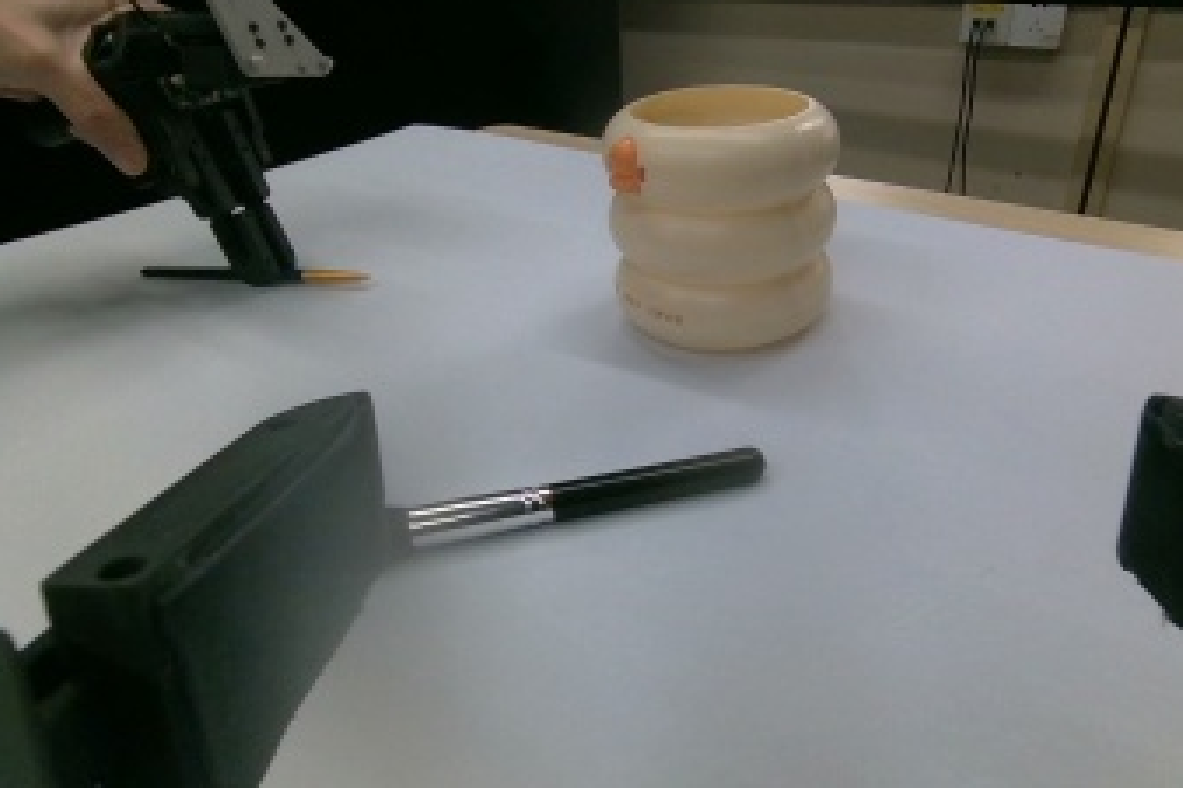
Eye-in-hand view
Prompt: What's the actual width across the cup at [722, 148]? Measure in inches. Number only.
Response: 3.8

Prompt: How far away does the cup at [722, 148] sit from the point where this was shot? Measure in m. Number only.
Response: 0.293

